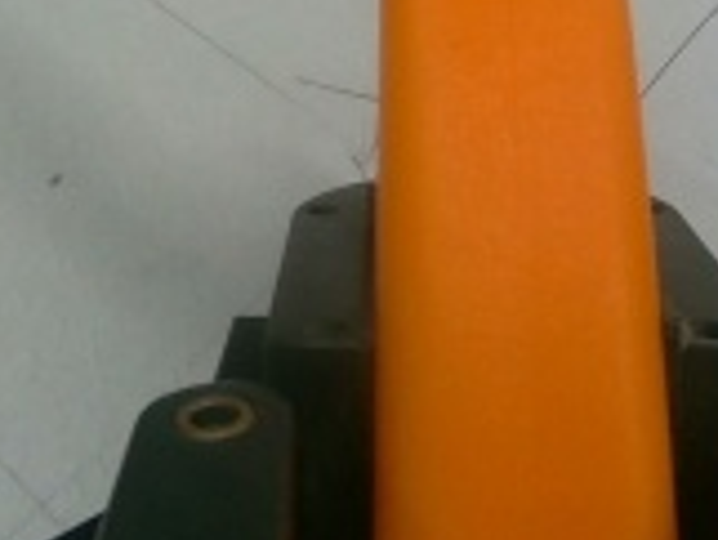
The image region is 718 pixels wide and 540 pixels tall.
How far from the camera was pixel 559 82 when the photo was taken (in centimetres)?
8.1

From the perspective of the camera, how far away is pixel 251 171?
204mm

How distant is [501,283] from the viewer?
0.251ft

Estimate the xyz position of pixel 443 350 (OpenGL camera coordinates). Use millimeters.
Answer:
(7, -6, -75)

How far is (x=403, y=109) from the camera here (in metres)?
0.083

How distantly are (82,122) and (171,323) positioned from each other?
0.173 ft

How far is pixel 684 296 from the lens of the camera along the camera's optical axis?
0.274 ft

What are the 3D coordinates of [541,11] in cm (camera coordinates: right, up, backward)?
(1.6, 2.3, -8.4)

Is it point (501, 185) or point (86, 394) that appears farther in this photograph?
point (86, 394)

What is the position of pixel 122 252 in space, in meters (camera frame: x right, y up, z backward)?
(-0.047, 0.004, -0.195)

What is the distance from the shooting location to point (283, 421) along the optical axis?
0.238 feet

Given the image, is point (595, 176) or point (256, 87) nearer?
point (595, 176)

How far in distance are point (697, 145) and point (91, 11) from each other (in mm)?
141

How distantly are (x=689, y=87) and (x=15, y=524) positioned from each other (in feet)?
0.538

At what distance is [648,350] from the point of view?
0.075 m

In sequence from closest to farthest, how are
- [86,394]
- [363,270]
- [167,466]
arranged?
1. [167,466]
2. [363,270]
3. [86,394]

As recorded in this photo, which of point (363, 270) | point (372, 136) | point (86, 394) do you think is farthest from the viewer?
point (372, 136)

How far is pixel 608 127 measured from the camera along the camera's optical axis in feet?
0.262

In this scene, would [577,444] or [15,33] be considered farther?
[15,33]

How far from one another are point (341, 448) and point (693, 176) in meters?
0.149

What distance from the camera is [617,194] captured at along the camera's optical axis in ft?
0.257

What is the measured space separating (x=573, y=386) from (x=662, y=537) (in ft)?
0.041
